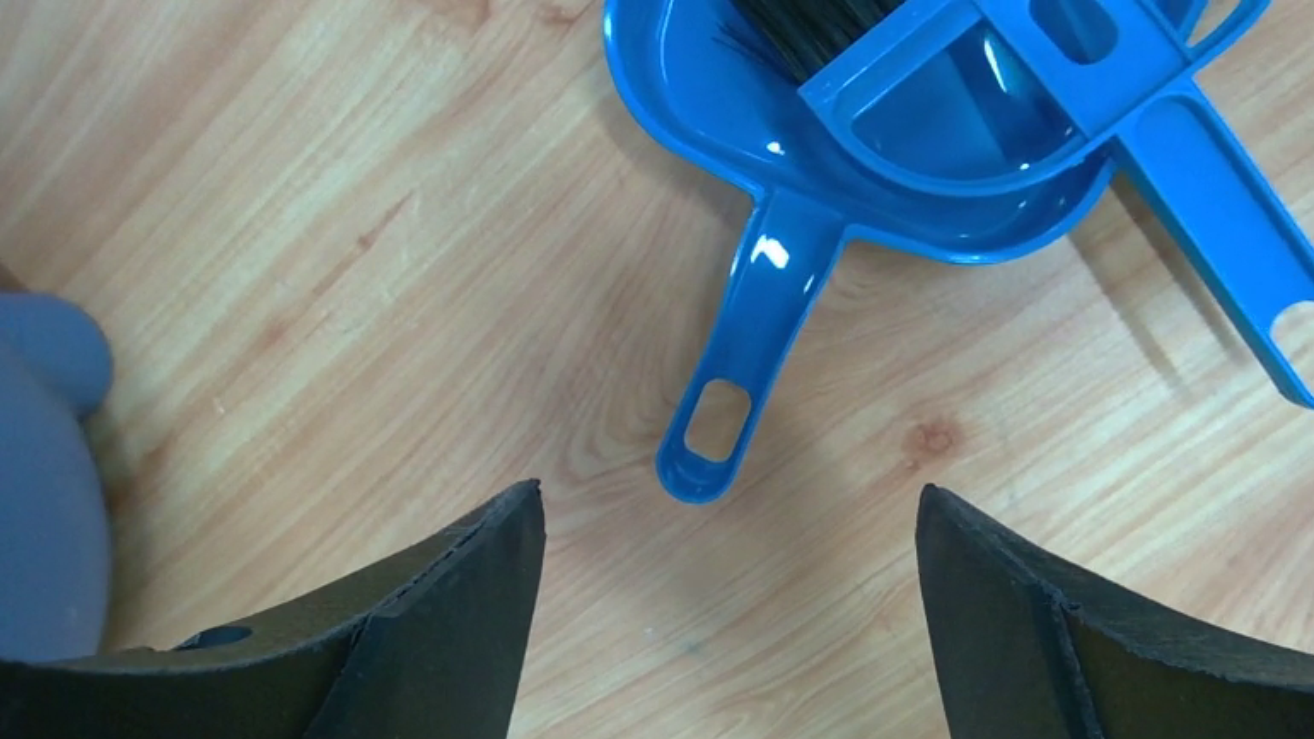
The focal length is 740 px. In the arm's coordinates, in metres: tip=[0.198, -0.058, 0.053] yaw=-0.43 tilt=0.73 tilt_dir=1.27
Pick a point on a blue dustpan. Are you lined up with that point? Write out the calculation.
Blue dustpan: at (705, 93)
Spot straight below the gripper: (745, 462)
Error right in the picture: about -0.012 m
Error up in the picture: about 0.089 m
Picture right, in the arm's axes = (cos(yaw), sin(yaw)) = (cos(-0.43), sin(-0.43)) = (0.909, -0.417)
Picture up, in the arm's axes = (-sin(yaw), cos(yaw)) = (0.417, 0.909)
Move = error right * picture right + error up * picture up = -0.012 * (0.909, -0.417) + 0.089 * (0.417, 0.909) = (0.026, 0.086) m
Target = tip + move = (0.198, -0.058) + (0.026, 0.086) = (0.224, 0.028) m
Length of the move = sqrt(0.026^2 + 0.086^2) = 0.090 m
Lined up (within 0.02 m)? 0.090 >= 0.02, so no
